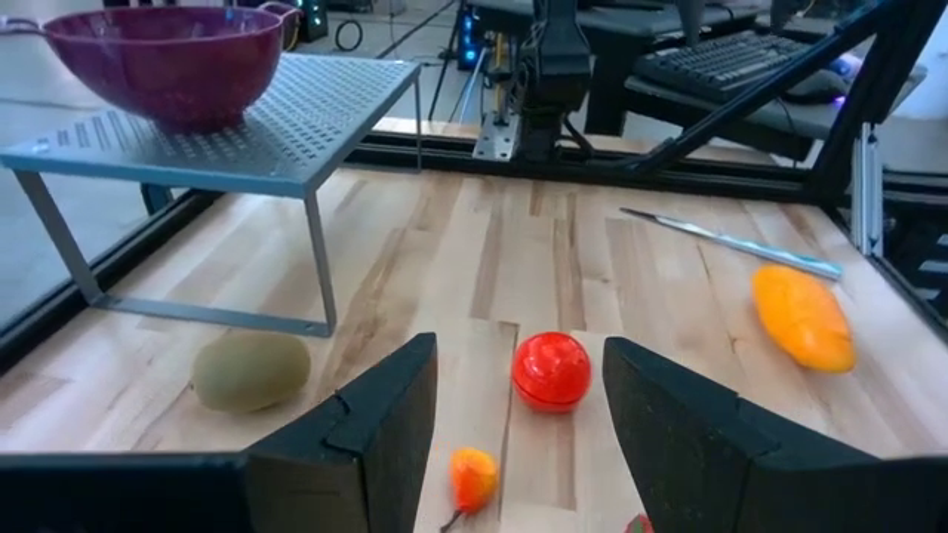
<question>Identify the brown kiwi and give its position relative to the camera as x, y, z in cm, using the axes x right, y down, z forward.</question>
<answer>[-14.2, 5.9, 30.1]</answer>
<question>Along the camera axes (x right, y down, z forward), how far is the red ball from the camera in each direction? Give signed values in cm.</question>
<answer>[4.8, 6.6, 31.4]</answer>
